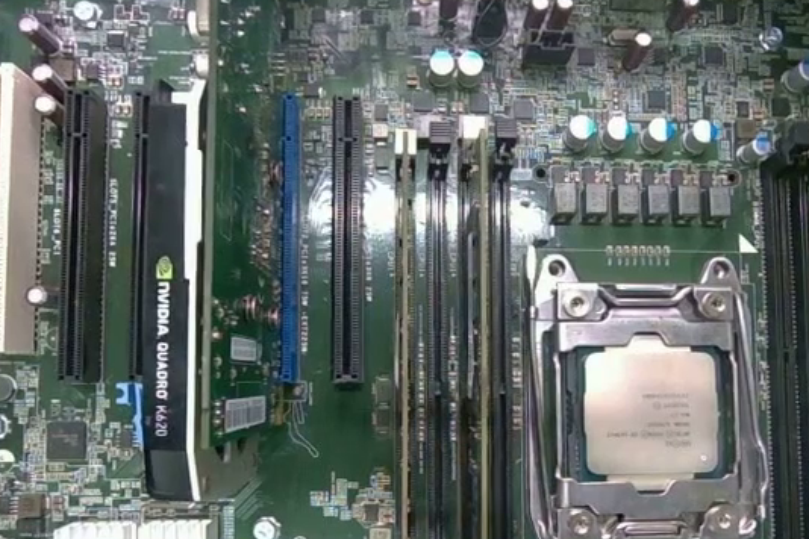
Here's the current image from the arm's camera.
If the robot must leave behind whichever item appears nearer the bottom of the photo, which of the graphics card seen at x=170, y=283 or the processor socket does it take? the graphics card
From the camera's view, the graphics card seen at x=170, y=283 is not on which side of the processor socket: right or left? right
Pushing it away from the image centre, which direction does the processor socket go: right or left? right
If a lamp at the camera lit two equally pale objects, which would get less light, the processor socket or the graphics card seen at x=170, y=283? the processor socket
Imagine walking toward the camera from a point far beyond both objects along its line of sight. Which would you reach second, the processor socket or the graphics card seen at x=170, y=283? the graphics card
